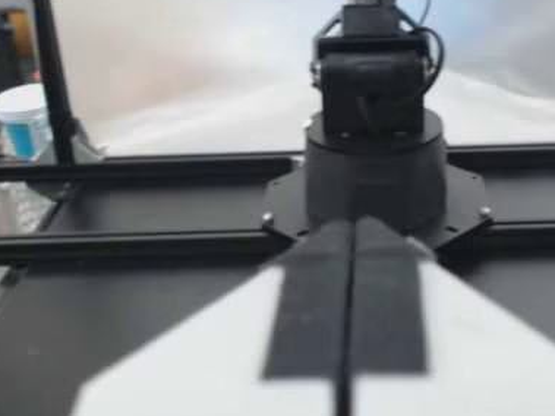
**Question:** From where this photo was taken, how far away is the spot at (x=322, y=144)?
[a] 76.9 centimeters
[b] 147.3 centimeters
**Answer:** a

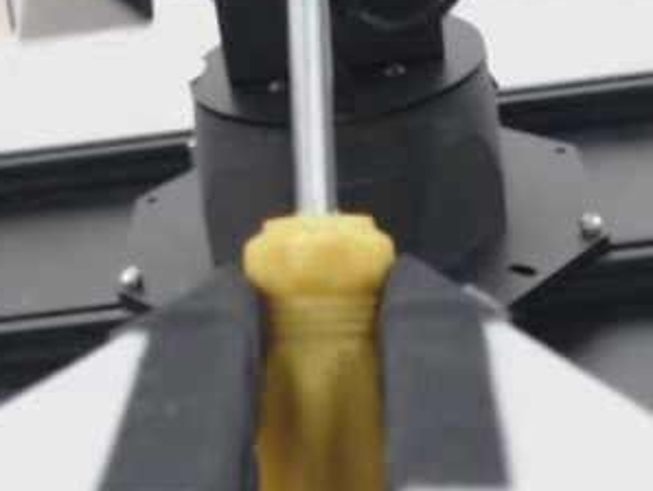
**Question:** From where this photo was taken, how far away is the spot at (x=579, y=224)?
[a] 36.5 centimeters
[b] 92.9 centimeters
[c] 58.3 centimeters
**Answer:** c

